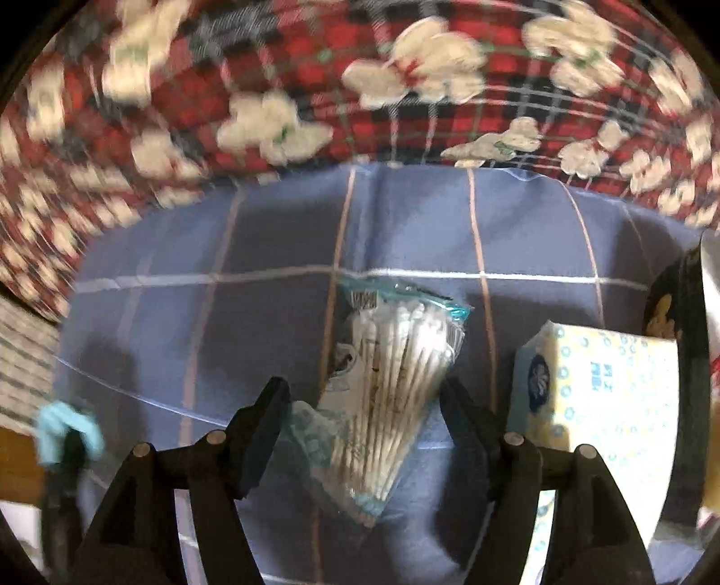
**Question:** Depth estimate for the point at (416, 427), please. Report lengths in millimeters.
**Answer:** 106 millimetres

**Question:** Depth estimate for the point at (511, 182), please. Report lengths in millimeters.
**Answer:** 168 millimetres

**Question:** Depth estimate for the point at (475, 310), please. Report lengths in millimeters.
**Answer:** 142 millimetres

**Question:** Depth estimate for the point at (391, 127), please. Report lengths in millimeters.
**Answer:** 151 millimetres

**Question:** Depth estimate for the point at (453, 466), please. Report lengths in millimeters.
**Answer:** 112 millimetres

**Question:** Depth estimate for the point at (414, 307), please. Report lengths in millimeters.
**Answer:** 121 millimetres

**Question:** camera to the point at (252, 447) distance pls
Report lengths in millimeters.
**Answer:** 74 millimetres

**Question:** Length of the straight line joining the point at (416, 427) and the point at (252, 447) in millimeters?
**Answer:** 65 millimetres

